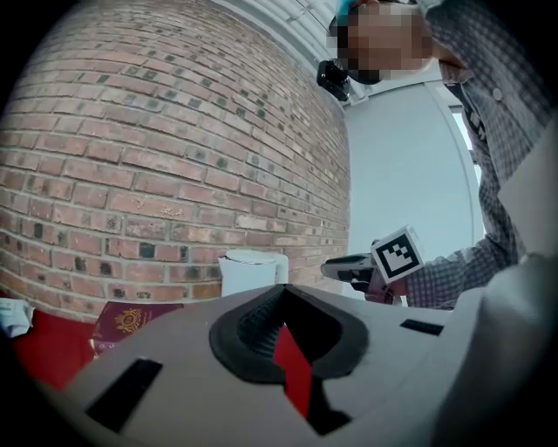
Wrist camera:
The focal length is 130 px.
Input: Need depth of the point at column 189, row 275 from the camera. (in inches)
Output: In camera coordinates, the point at column 189, row 275 has a depth of 12.6 inches.
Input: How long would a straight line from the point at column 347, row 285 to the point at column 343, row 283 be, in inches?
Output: The actual distance between the point at column 347, row 285 and the point at column 343, row 283 is close to 1.7 inches.
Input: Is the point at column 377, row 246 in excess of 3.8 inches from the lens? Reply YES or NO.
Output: YES
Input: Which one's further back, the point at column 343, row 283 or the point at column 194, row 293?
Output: Given the point at column 343, row 283 and the point at column 194, row 293, the farther one from the lens is the point at column 343, row 283.
